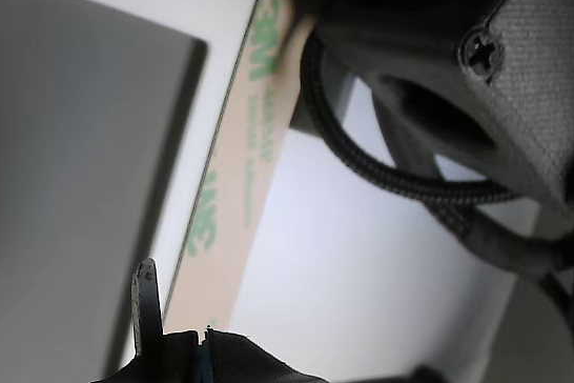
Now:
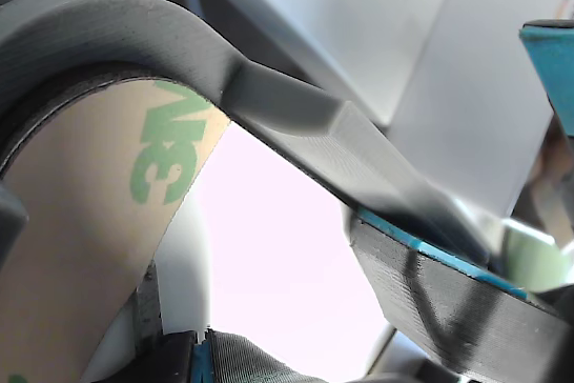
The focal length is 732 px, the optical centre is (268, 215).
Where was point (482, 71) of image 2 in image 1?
out of view
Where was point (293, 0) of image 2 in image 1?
out of view
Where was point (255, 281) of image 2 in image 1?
out of view
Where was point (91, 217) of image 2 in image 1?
out of view
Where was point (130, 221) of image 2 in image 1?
out of view
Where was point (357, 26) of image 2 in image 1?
out of view
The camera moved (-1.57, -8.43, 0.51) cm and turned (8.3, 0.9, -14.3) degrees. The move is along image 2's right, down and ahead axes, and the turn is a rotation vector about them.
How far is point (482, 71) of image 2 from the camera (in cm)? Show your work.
Match in image 1: out of view, so can't triangulate
Depth ≈ 31.6 cm
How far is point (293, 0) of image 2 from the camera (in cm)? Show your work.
Match in image 1: out of view, so can't triangulate
Depth ≈ 26.2 cm
